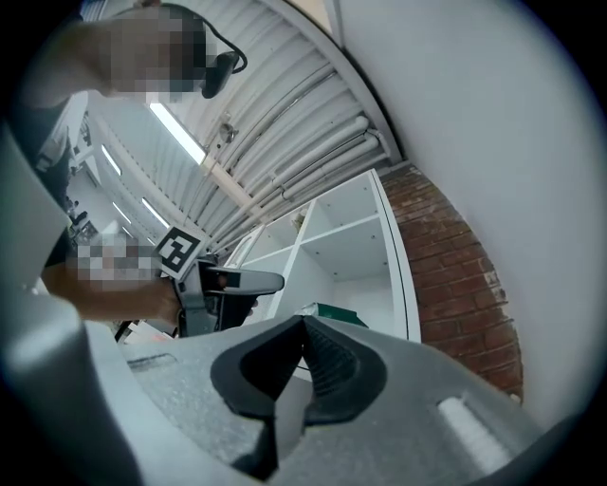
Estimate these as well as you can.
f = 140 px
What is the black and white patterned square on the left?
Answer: A fiducial marker
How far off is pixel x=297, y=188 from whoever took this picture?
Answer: 54.7 in.
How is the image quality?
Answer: The image has strong fisheye distortion with dark corners, and some areas are pixelated.
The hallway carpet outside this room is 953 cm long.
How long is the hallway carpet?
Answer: The hallway carpet is 953 cm long.
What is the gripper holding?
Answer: Nothing visible
